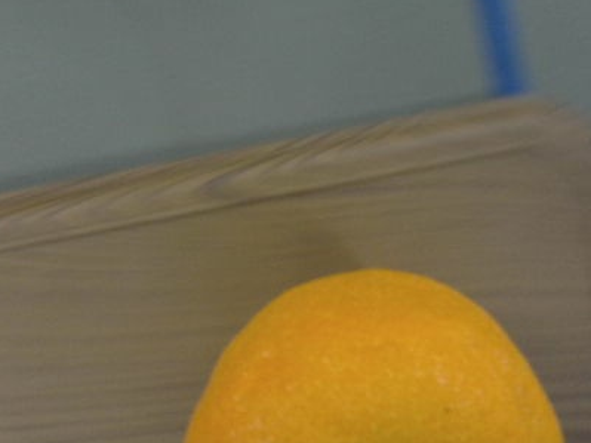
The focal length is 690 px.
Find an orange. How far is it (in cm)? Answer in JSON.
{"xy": [378, 385], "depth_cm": 13.4}
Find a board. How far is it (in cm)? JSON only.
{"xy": [67, 289], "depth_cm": 17.9}
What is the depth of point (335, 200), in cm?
18.4
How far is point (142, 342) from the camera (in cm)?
18.0
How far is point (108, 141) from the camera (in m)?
0.195
